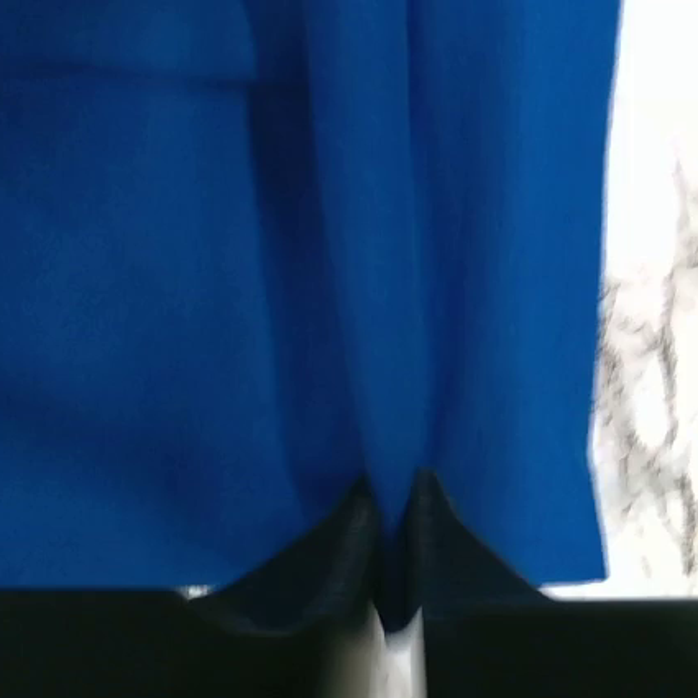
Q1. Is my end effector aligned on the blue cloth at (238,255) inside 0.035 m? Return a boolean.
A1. false

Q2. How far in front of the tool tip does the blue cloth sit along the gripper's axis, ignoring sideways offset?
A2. 0.03 m

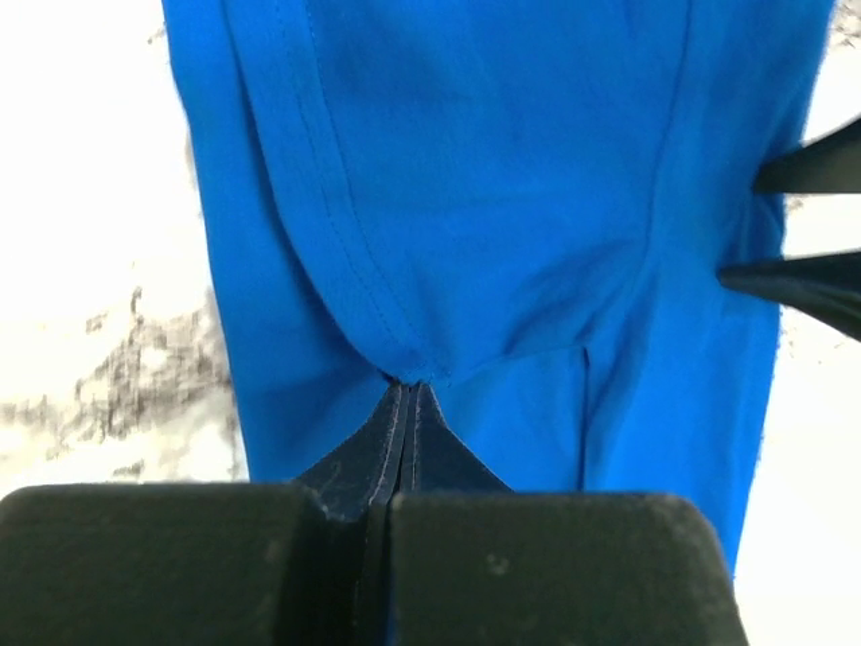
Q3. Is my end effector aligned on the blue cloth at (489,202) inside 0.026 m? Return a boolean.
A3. false

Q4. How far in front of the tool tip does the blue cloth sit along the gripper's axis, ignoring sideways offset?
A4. 0.05 m

